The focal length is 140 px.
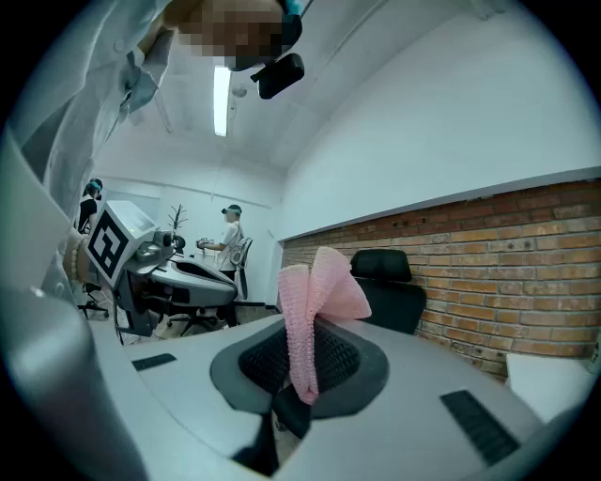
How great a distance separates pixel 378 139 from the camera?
95.3 cm

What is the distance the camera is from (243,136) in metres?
2.422

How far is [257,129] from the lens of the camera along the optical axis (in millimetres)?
2248

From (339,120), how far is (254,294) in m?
3.502

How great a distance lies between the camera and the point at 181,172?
2.344 metres

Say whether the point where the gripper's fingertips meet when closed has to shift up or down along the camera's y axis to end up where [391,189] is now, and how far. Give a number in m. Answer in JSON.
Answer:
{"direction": "up", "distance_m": 0.396}

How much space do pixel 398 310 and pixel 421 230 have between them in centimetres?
51.1

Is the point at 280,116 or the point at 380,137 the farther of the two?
the point at 280,116

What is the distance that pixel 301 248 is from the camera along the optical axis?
2.297 m

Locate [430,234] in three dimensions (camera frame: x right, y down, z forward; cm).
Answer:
(75.8, -3.5, 69.0)

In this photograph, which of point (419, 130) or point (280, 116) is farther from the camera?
point (280, 116)

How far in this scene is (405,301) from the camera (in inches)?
27.20

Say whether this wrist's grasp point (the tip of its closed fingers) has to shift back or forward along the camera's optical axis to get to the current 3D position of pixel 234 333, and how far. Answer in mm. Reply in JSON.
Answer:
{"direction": "back", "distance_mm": 41}

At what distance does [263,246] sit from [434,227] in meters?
2.979

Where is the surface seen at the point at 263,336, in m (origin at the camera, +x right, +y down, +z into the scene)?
(-0.023, 0.054, 0.069)

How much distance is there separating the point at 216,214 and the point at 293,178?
181.1 cm

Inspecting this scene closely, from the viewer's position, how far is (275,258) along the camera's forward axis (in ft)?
10.212

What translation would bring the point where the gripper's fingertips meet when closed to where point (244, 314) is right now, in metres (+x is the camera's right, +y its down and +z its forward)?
(-1.140, 1.360, 2.303)

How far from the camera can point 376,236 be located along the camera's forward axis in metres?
1.074

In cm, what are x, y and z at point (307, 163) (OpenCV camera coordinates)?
(4.9, -133.8, 230.8)

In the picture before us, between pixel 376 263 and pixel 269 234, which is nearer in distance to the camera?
pixel 376 263

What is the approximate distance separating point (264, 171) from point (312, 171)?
1.733m

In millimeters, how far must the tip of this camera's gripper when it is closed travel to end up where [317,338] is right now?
29

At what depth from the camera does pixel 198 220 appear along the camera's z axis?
99.32 inches

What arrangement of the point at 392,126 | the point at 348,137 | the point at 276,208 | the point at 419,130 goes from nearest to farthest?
1. the point at 419,130
2. the point at 392,126
3. the point at 348,137
4. the point at 276,208

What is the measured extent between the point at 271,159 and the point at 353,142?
2.389 metres

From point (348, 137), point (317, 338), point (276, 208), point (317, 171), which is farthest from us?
point (276, 208)
